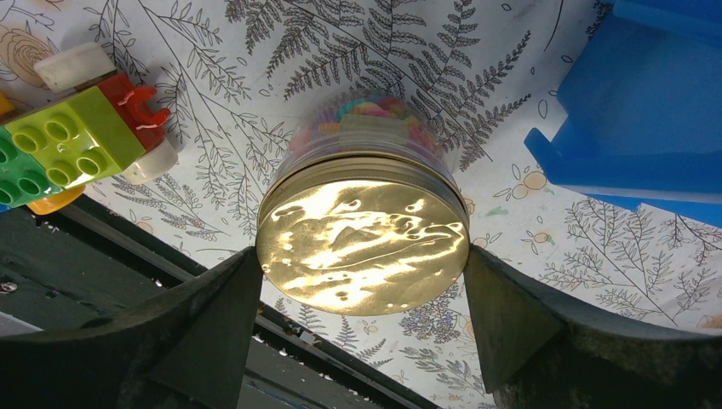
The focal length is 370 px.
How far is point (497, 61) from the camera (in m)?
0.165
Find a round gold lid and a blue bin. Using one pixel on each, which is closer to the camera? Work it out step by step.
Round gold lid: pixel (362, 240), depth ≈ 13.5 cm
Blue bin: pixel (633, 152), depth ≈ 11.0 cm
Comparison: 11.0 < 13.5
Answer: blue bin
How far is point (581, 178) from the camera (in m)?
0.122
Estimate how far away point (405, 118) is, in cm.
16.2
